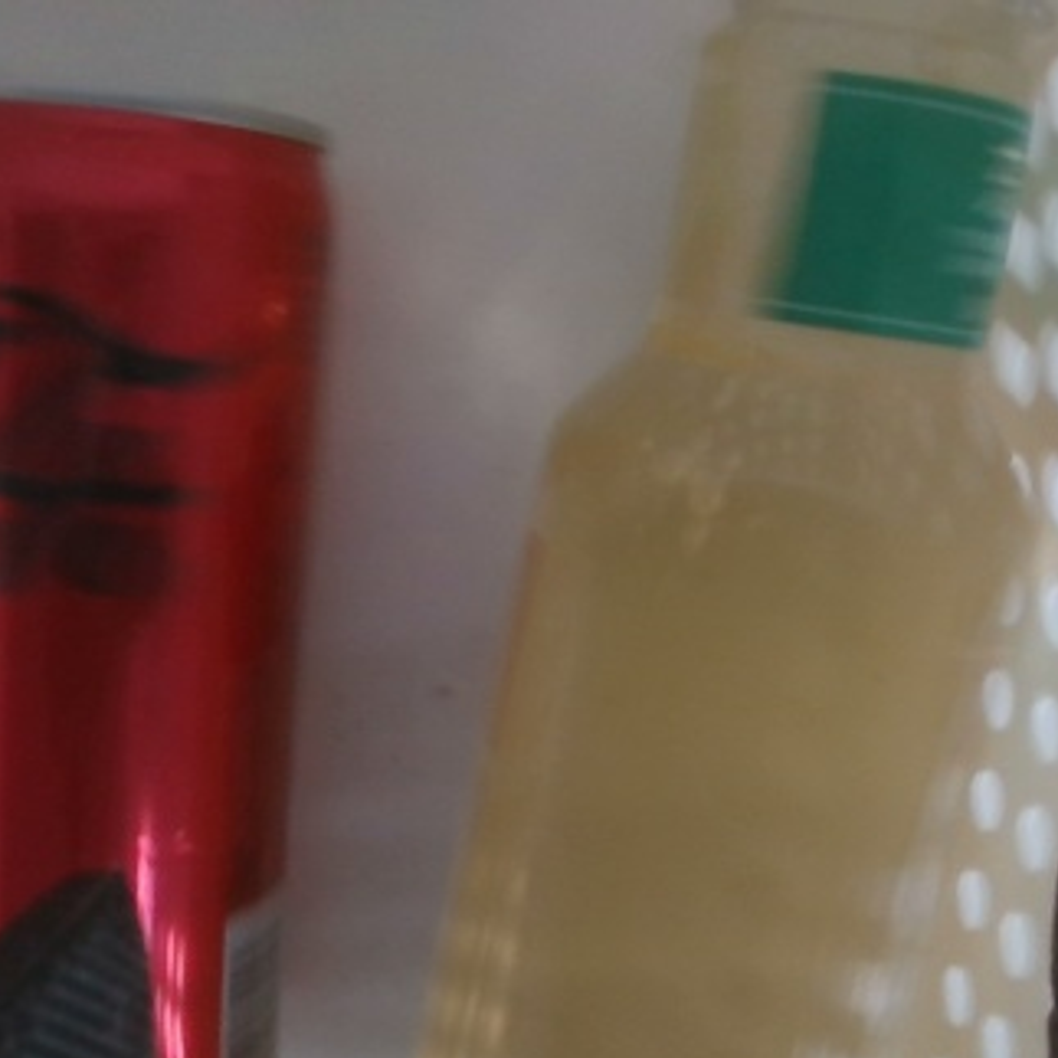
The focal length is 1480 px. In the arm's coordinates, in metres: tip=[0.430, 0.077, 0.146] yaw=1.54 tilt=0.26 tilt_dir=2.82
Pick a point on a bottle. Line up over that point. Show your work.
Bottle: at (777, 545)
Going straight down, the gripper lands at: (556, 762)
Gap right in the picture ≈ 0.028 m
Gap up in the picture ≈ 0.028 m
Picture right, in the arm's axes = (cos(yaw), sin(yaw)) = (cos(1.54), sin(1.54)) = (0.031, 1.000)
Picture up, in the arm's axes = (-sin(yaw), cos(yaw)) = (-1.000, 0.031)
Move = gap right × picture right + gap up × picture up = 0.028 × (0.031, 1.000) + 0.028 × (-1.000, 0.031) = (-0.027, 0.029) m
Goal = tip + move = (0.430, 0.077) + (-0.027, 0.029) = (0.403, 0.106) m
Distance to move = √((-0.027)² + 0.029²) = 0.040 m
Already lined up (within 0.02 m)? 0.040 ≥ 0.02, so no
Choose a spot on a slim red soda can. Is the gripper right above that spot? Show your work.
Slim red soda can: at (93, 227)
Going straight down, the gripper lands at: (556, 762)
Gap right in the picture ≈ -0.053 m
Gap up in the picture ≈ 0.068 m
Picture right, in the arm's axes = (cos(yaw), sin(yaw)) = (cos(1.54), sin(1.54)) = (0.031, 1.000)
Picture up, in the arm's axes = (-sin(yaw), cos(yaw)) = (-1.000, 0.031)
Move = gap right × picture right + gap up × picture up = -0.053 × (0.031, 1.000) + 0.068 × (-1.000, 0.031) = (-0.070, -0.051) m
Goal = tip + move = (0.430, 0.077) + (-0.070, -0.051) = (0.360, 0.026) m
Distance to move = √((-0.070)² + (-0.051)²) = 0.087 m
Lined up (within 0.02 m)? 0.087 ≥ 0.02, so no
